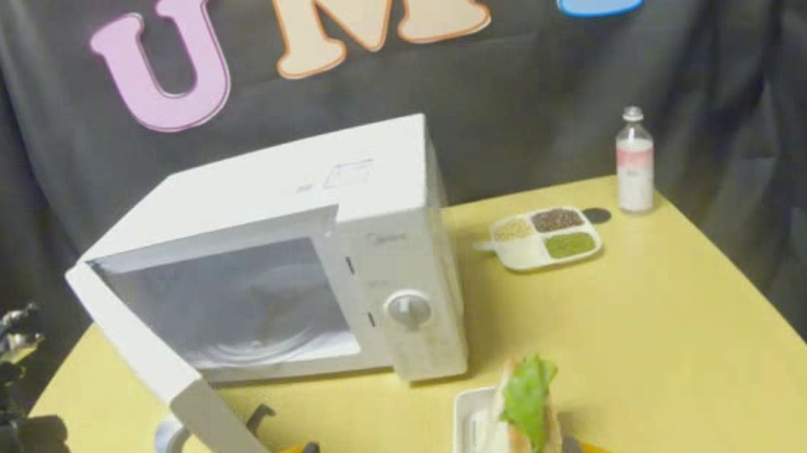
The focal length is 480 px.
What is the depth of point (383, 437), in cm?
47.9
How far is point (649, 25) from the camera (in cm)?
65.9
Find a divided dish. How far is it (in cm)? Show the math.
Pixel: (543, 238)
Edges: (489, 250), (597, 228)
Size in pixels = √((597 - 489)² + (250 - 228)²) = 110 px
Real size ≈ 17.5 cm
Depth = focal length × real size / size in pixels = 480 × 17.5 / 110 = 76.4 cm
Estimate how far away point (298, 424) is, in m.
0.515
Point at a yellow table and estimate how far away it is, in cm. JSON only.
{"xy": [668, 377], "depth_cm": 45.5}
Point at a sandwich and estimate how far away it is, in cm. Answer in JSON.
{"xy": [521, 421], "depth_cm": 32.5}
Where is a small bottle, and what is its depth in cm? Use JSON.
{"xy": [634, 160], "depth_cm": 67.2}
